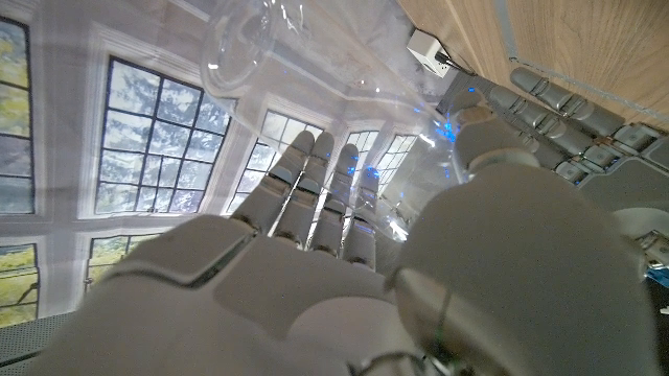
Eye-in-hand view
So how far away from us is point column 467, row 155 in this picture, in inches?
Point column 467, row 155 sits about 3.2in away.

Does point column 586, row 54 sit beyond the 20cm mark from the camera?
Yes.

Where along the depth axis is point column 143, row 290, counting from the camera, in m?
The camera is 0.053m from point column 143, row 290.

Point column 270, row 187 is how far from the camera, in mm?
Close to 115mm.

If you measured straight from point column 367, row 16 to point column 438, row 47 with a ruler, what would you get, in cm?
About 21.7cm.

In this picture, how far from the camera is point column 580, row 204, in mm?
Somewhere near 50mm.

